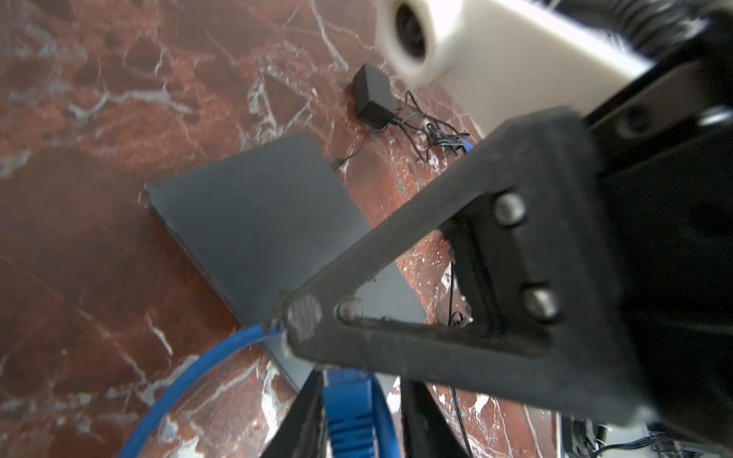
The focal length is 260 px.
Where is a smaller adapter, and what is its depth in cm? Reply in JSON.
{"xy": [372, 94], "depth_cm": 25.3}
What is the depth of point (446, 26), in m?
0.085
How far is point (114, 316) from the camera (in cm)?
11.1
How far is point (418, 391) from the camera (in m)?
0.076
